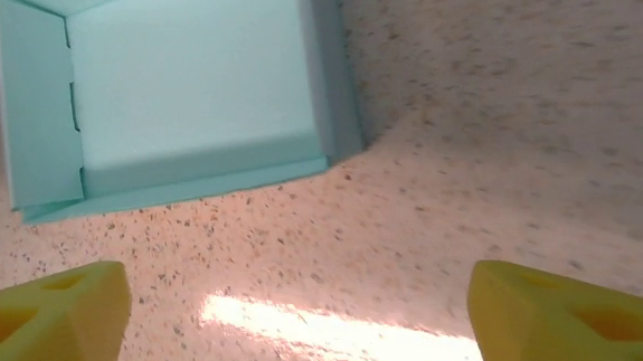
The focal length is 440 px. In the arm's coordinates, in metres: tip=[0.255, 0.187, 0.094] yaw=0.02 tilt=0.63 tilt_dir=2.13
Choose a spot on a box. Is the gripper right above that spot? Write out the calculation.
Box: at (183, 77)
Where the gripper would land: (374, 221)
Error right in the image ≈ -0.087 m
Error up in the image ≈ 0.063 m
Image right, in the arm's axes = (cos(yaw), sin(yaw)) = (cos(0.02), sin(0.02)) = (1.000, 0.020)
Image up, in the arm's axes = (-sin(yaw), cos(yaw)) = (-0.020, 1.000)
Move = error right × image right + error up × image up = -0.087 × (1.000, 0.020) + 0.063 × (-0.020, 1.000) = (-0.088, 0.061) m
Goal = tip + move = (0.255, 0.187) + (-0.088, 0.061) = (0.167, 0.248) m
Length of the move = √((-0.088)² + 0.061²) = 0.107 m
Lined up (within 0.02 m)? 0.107 ≥ 0.02, so no
